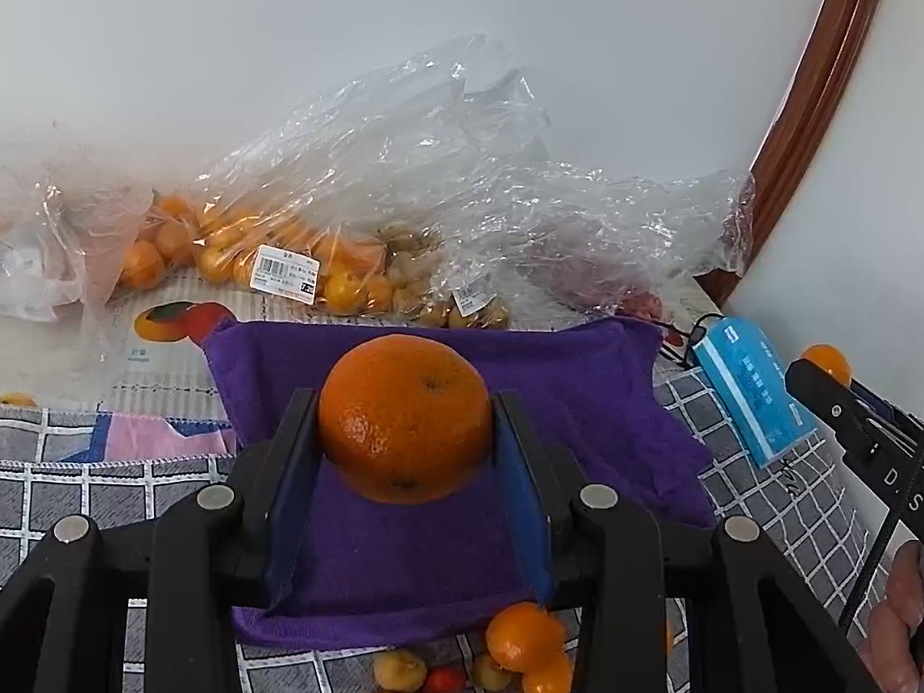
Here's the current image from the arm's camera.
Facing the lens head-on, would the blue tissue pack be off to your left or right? left
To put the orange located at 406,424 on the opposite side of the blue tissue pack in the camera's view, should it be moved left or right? right
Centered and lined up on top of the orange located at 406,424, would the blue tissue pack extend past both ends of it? yes
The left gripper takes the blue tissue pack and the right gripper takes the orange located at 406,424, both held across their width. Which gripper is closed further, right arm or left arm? right arm
